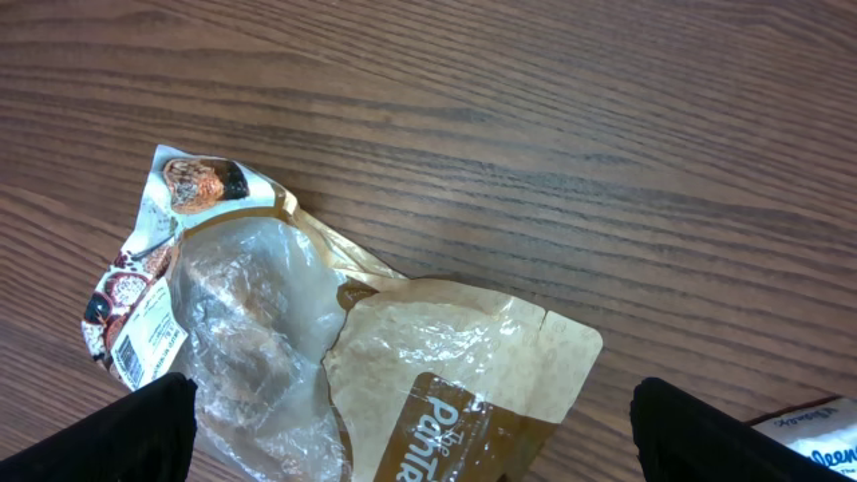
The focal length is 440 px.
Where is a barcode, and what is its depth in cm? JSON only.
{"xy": [129, 362], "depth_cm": 20.0}
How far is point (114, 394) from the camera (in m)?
0.23
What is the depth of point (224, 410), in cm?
19.0
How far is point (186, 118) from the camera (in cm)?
23.4
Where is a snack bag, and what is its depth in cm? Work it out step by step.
Position in the image: (376, 375)
Opposite edges: (115, 259), (535, 456)
Size in the image = √((535 - 115)² + (456 - 259)²) = 464 px
True size ≈ 21.2 cm
Depth = focal length × true size / size in the image = 440 × 21.2 / 464 = 20.1 cm
